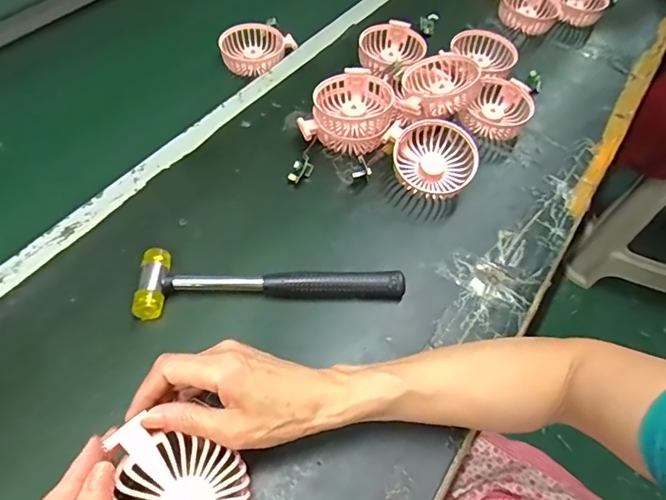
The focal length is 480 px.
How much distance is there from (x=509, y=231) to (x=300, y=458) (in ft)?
1.017

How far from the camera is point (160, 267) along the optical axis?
16.89 inches

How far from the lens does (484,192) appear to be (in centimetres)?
54.6

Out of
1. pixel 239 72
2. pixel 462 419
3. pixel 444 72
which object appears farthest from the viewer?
pixel 239 72

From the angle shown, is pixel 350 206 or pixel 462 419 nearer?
pixel 462 419

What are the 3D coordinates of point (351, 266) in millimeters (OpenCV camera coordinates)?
(19, 16, 475)

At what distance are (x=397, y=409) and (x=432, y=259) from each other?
0.177 metres

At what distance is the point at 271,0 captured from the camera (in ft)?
3.618

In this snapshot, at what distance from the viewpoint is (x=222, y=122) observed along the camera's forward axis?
579 mm

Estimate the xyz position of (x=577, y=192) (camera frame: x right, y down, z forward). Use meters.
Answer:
(0.282, -0.066, 0.541)

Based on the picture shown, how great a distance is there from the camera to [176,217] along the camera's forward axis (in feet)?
1.608

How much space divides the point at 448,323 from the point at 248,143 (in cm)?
30.7

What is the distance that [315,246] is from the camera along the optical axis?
48.6 cm

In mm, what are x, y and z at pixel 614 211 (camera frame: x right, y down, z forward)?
(669, -90, 1112)

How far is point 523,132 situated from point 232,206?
37.4 centimetres

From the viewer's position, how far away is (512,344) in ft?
1.230

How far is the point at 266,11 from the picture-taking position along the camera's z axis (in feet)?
3.627

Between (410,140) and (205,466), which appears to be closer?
(205,466)

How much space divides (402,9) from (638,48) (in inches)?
15.01

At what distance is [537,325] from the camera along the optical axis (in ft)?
4.025

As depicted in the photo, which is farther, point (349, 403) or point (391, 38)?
point (391, 38)

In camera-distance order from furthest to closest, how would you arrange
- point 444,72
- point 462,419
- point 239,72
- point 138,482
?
point 239,72 > point 444,72 > point 462,419 > point 138,482

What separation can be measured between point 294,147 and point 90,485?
388mm
